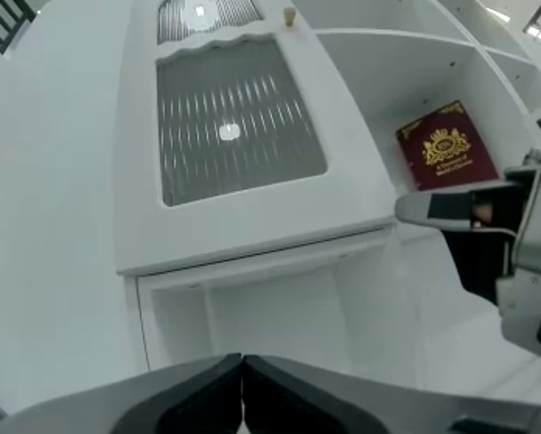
Q1. Which of point (224,44) and point (431,318) is at the front, depth-wise? Reply in plain English.
A1. The closer one is point (224,44).

Q2. For this image, determine the depth of point (108,226). [mm] Reply in plain English.
A2. About 485 millimetres from the camera.

Q3. Is it point (261,260) or point (171,52) that's farther from the camera? Reply in plain English.
A3. Point (171,52) is the farther one.

